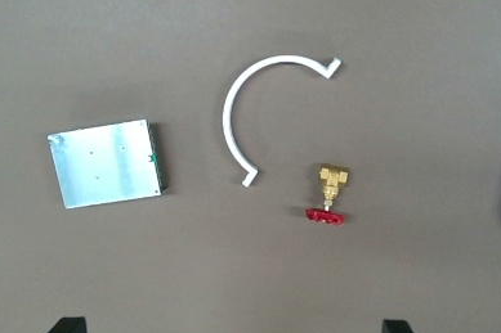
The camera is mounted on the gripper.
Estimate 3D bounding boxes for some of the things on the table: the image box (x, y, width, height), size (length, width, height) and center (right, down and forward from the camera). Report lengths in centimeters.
- brass valve: [319, 165, 30, 46]; [5.2, 3.4, 2.9]; [10.6, 2.5, 64.7] cm

